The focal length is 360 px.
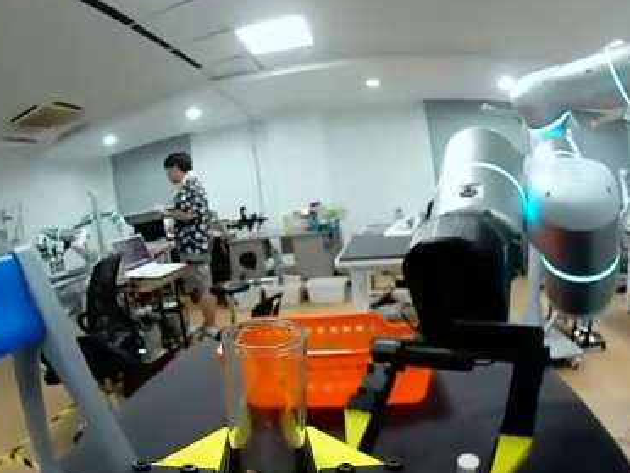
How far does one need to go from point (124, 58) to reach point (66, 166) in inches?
122.17

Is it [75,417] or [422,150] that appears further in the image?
[422,150]

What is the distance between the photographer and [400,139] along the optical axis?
506.1 centimetres

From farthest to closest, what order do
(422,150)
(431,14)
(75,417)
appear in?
(422,150), (431,14), (75,417)

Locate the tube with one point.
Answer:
(265, 467)

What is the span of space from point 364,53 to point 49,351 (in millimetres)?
3987

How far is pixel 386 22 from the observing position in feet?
9.277

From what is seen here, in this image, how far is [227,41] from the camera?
2862 mm

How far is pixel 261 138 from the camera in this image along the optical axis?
5320 millimetres

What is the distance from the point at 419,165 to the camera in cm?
506.4

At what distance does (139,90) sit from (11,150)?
220.7cm

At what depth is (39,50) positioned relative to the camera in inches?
73.97

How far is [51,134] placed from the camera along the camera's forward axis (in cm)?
365.0

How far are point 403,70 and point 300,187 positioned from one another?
227.3 cm

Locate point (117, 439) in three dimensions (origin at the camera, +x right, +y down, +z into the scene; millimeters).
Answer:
(-153, 157, 218)

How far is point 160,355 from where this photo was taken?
7.675 ft

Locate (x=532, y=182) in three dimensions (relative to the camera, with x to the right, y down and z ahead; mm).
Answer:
(224, -64, 320)

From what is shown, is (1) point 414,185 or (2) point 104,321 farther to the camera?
(1) point 414,185
